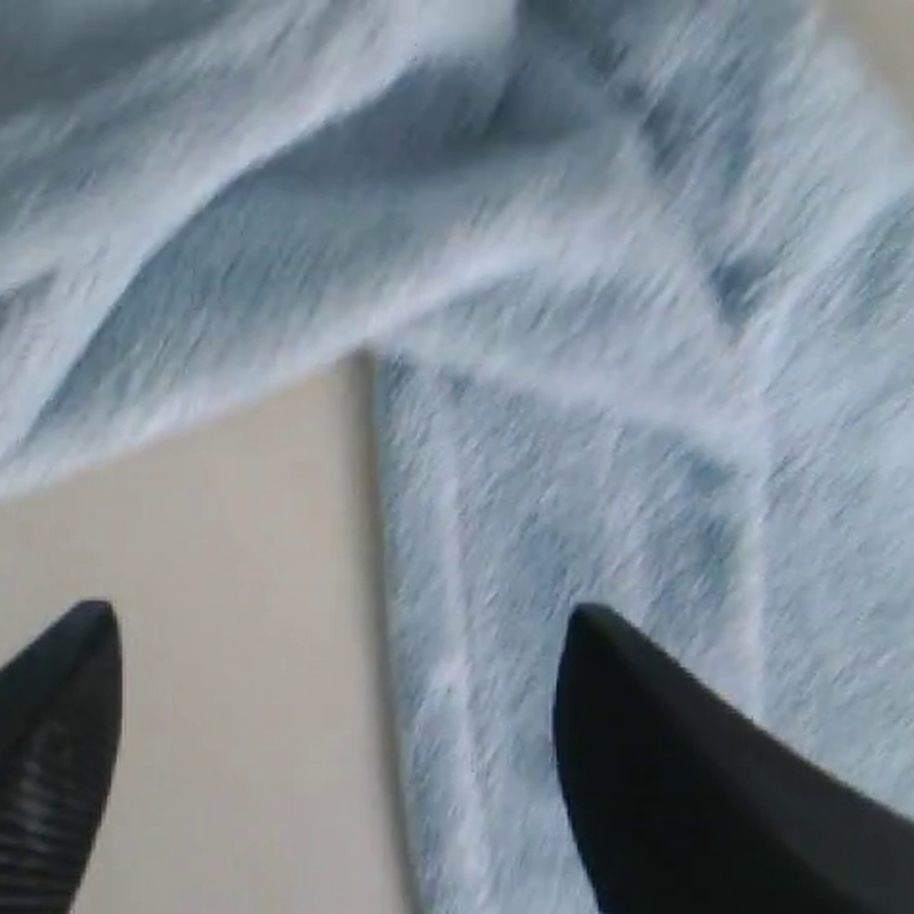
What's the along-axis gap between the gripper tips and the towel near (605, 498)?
14.3 centimeters
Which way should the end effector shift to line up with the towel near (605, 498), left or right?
right
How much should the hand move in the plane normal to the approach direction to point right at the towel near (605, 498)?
7.4 centimeters right / 4.4 centimeters down
